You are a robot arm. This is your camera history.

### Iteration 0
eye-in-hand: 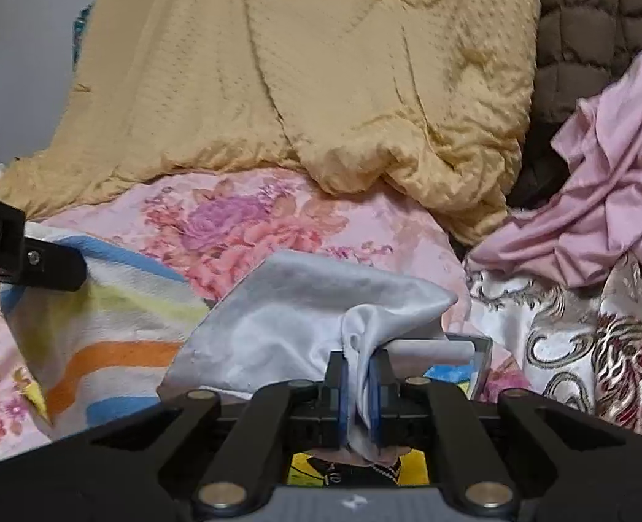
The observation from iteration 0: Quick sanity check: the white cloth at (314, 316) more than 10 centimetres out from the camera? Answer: Yep.

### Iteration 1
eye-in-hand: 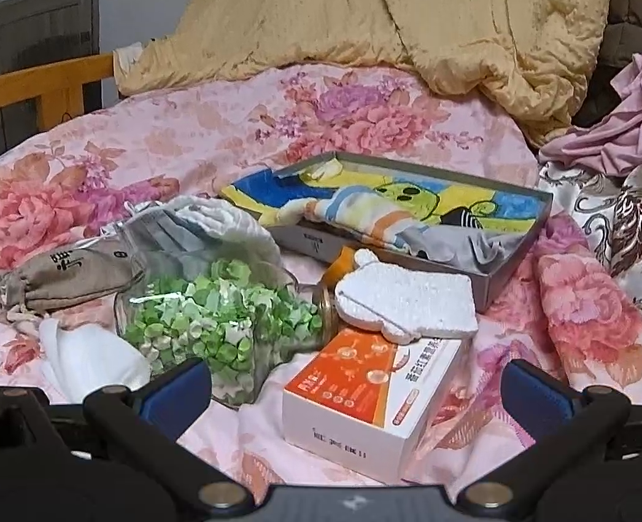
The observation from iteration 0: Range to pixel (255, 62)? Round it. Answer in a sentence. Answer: Its depth is about 88 centimetres.
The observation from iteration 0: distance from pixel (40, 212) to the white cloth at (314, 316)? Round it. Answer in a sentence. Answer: They're about 79 centimetres apart.

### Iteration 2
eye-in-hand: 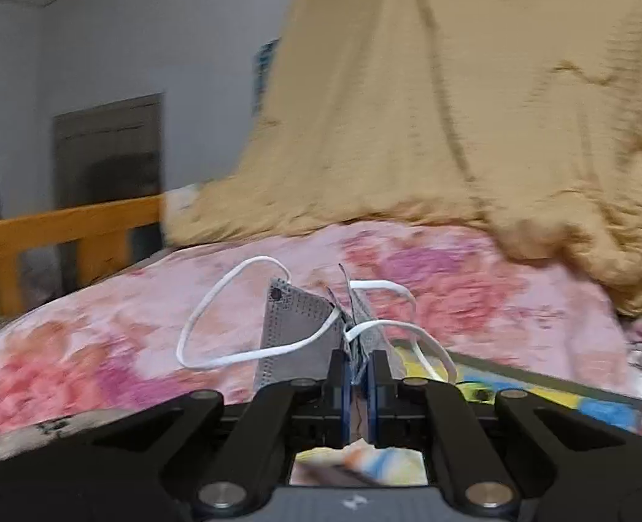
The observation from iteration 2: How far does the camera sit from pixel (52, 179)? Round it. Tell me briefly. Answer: Depth: 215 centimetres.
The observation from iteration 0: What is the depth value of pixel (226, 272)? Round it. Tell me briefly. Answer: Roughly 61 centimetres.

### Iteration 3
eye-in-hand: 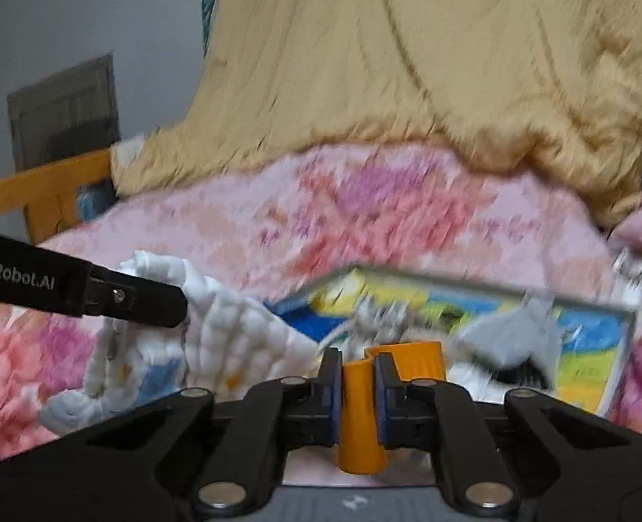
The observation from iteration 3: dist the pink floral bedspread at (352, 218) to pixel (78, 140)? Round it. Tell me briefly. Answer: ~159 centimetres
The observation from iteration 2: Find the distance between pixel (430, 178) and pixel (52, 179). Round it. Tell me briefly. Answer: approx 212 centimetres
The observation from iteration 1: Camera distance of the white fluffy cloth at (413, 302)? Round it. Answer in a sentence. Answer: I'd say 30 centimetres.
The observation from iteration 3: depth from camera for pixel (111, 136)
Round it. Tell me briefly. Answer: Roughly 165 centimetres.
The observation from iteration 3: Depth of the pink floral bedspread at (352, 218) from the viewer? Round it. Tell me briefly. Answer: Looks like 69 centimetres.
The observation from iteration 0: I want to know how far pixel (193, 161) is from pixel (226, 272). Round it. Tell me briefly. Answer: Just about 27 centimetres.
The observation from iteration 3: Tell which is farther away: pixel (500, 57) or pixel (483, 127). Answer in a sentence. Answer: The farther one is pixel (500, 57).
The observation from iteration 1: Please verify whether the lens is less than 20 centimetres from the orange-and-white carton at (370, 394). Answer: Nope.
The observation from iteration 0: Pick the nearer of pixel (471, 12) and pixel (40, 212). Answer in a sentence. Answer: I'd say pixel (471, 12).
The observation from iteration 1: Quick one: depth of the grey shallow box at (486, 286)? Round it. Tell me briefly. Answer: 35 centimetres, roughly.
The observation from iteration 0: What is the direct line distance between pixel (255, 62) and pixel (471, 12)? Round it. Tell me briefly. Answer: approx 45 centimetres
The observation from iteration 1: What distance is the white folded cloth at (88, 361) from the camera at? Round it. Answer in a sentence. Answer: The depth is 26 centimetres.
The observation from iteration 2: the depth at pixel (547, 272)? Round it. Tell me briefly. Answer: Around 68 centimetres.
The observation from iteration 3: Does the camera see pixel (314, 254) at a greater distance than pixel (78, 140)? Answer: Nope.
